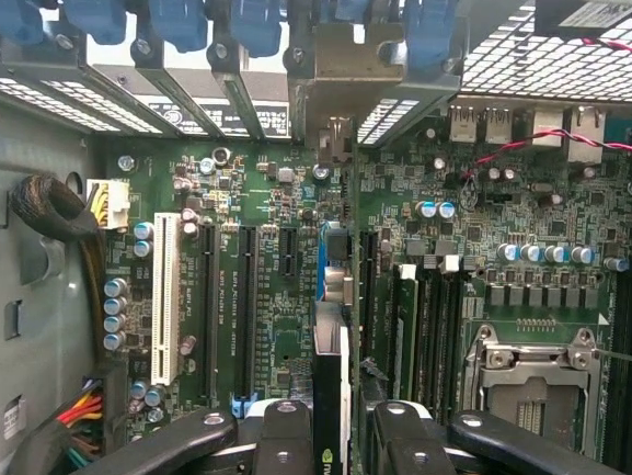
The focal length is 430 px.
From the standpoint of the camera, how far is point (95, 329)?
0.722 ft

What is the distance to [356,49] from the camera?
4.45 inches

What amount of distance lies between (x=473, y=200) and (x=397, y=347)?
87 mm

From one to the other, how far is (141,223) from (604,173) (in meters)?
0.25

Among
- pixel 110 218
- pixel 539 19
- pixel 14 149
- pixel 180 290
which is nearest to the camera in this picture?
pixel 539 19

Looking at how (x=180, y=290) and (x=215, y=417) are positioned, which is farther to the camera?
(x=180, y=290)

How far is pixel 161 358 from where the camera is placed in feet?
0.70

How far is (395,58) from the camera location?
0.377 ft

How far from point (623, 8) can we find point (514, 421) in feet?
0.70

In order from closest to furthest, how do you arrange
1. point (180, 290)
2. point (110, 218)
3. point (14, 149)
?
1. point (14, 149)
2. point (110, 218)
3. point (180, 290)

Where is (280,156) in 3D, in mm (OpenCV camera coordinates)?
(-18, -42, 224)

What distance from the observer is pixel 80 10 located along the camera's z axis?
10.0cm

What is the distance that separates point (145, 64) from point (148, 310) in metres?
0.14

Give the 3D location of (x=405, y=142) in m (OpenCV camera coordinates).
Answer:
(0.047, -0.050, 0.226)

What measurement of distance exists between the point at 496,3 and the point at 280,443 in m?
0.12

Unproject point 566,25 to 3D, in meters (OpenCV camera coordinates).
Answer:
(0.055, -0.046, 0.094)

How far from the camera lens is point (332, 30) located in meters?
0.11

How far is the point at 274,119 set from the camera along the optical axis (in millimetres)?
176

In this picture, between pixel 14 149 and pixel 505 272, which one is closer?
pixel 14 149

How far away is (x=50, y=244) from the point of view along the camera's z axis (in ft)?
0.59

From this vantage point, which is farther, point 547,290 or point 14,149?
point 547,290

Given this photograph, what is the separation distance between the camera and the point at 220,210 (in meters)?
0.22
